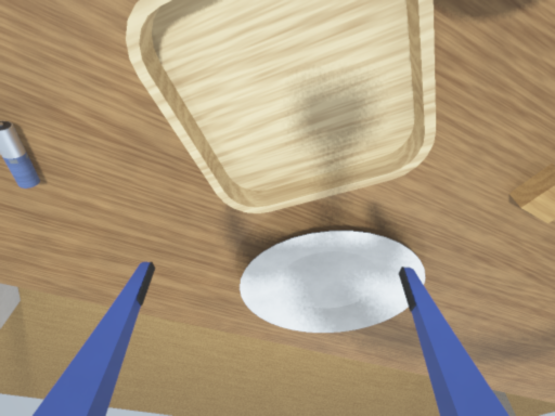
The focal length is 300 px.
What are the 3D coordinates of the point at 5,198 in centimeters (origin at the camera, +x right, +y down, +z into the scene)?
(-23.4, -0.8, 26.2)

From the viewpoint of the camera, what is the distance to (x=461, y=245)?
297mm

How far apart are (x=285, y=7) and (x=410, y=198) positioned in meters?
0.17

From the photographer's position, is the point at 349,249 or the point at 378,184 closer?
the point at 378,184

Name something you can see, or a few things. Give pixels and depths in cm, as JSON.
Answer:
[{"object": "plate", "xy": [328, 282], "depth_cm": 33.6}, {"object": "battery", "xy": [16, 156], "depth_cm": 21.8}, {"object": "block", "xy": [538, 194], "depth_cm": 23.1}, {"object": "tray", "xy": [291, 91], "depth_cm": 19.3}]

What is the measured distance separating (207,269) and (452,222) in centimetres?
24.6

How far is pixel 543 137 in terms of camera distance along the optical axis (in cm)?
21.6

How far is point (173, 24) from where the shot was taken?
168 mm

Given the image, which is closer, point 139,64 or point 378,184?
point 139,64

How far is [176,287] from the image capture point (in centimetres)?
35.4

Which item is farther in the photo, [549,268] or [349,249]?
[549,268]

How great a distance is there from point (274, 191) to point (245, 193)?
0.02 m

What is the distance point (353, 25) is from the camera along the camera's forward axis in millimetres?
167

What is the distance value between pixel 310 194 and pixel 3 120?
0.727 ft

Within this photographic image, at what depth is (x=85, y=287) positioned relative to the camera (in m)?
0.36

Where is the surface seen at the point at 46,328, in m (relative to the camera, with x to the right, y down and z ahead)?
(-1.652, 0.863, 2.171)

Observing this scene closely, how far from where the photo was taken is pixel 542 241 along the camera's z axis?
0.29m

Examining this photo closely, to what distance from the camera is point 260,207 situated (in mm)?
234
